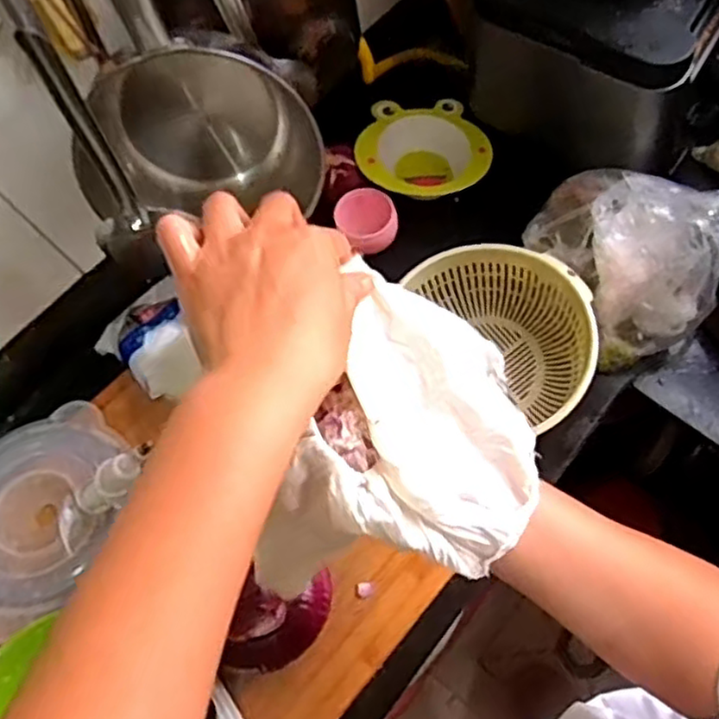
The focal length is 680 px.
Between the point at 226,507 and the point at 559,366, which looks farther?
the point at 559,366

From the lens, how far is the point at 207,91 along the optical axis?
755 mm

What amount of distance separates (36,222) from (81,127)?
22.8 centimetres

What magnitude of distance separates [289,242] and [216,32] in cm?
30.8

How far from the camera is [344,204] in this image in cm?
75.0

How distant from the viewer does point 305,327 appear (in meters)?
0.313

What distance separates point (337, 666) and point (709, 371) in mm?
457

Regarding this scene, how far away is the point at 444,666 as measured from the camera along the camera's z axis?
4.258ft

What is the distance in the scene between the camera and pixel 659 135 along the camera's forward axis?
25.36 inches

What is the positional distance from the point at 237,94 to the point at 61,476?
42.5cm

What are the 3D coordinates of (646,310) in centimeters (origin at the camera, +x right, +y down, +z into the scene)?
(27.9, -4.8, 62.3)

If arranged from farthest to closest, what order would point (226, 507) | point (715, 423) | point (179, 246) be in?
point (715, 423), point (179, 246), point (226, 507)

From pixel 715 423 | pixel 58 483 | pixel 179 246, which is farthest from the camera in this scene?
pixel 58 483

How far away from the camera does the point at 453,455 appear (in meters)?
0.390

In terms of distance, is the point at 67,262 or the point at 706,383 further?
the point at 67,262

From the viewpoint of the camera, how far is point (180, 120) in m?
0.618

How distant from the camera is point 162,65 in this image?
0.601 metres

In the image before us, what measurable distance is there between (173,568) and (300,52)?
493mm

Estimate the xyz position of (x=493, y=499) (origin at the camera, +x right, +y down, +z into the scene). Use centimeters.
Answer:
(8.0, 8.0, 39.2)

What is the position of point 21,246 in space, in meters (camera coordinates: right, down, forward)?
(-0.302, -0.106, 0.686)

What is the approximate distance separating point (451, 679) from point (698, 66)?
1.124 m

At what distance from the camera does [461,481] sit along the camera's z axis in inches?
15.31

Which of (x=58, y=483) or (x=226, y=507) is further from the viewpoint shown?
(x=58, y=483)
